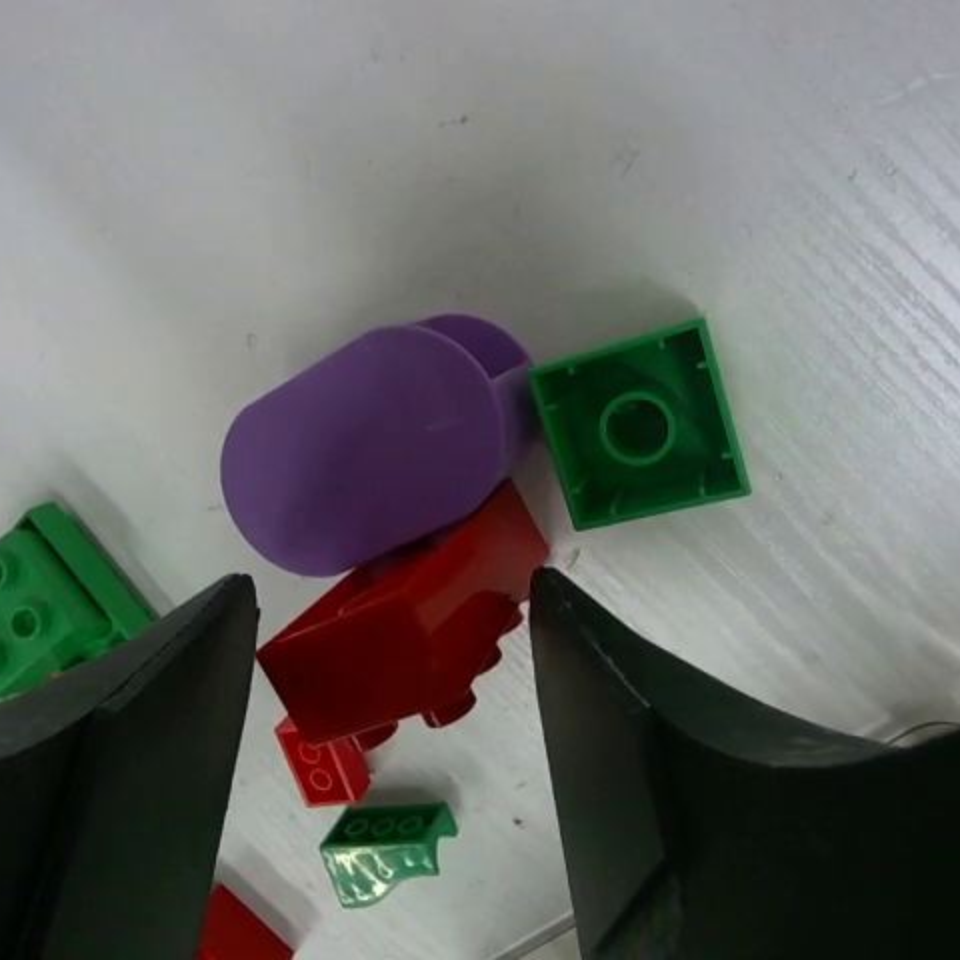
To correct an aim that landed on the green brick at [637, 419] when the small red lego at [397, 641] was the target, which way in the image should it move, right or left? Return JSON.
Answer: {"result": "left"}
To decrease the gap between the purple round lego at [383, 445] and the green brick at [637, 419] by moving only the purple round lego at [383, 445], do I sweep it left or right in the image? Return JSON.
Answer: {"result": "right"}
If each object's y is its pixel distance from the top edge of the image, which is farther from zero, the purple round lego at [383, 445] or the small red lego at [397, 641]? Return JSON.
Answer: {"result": "the small red lego"}
